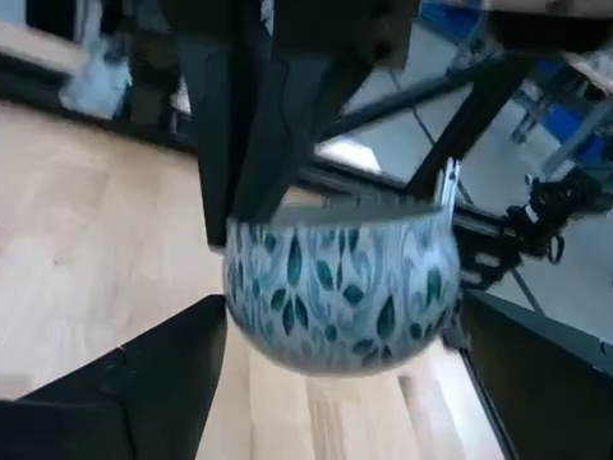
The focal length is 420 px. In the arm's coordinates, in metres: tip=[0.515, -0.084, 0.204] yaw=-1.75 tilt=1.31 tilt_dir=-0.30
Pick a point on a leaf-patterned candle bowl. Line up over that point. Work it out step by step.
Leaf-patterned candle bowl: pixel (337, 293)
Where the gripper would land: (341, 306)
Gap right in the picture ≈ -0.011 m
Gap up in the picture ≈ -0.016 m, after correcting for the viewing angle (in raw pixels, the point is above the landing spot)
Picture right, in the arm's axes = (cos(yaw), sin(yaw)) = (cos(-1.75), sin(-1.75)) = (-0.178, -0.984)
Picture up, in the arm's axes = (-sin(yaw), cos(yaw)) = (0.984, -0.178)
Move = gap right × picture right + gap up × picture up = -0.011 × (-0.178, -0.984) + (-0.016) × (0.984, -0.178) = (-0.014, 0.014) m
New position = tip + move = (0.515, -0.084) + (-0.014, 0.014) = (0.501, -0.070) m
Length of the move = √((-0.014)² + 0.014²) = 0.01980 m
Lined up to begin with (within 0.02 m)? 0.01980 < 0.02, so yes
